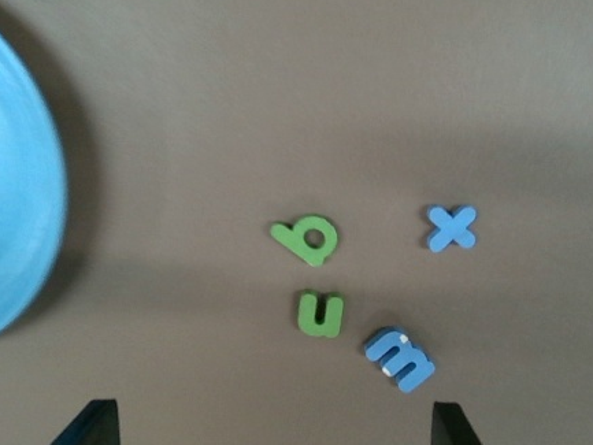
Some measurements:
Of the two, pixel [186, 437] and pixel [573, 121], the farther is pixel [186, 437].
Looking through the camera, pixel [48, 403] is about 310 millimetres away.
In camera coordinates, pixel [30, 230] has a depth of 276 millimetres.
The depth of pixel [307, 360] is 301 millimetres.
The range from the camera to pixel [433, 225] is 281 millimetres.
